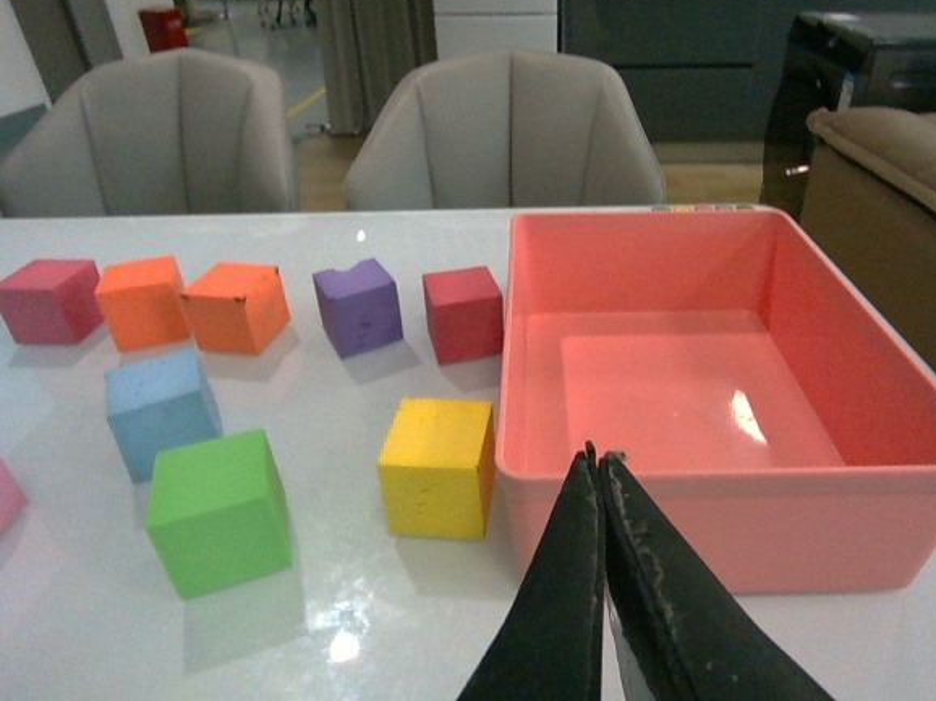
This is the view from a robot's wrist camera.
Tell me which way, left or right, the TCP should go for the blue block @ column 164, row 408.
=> left
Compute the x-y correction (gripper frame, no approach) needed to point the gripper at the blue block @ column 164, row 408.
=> 25.0 centimetres to the left / 20.1 centimetres down
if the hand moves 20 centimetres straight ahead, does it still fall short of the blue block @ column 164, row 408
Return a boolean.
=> True
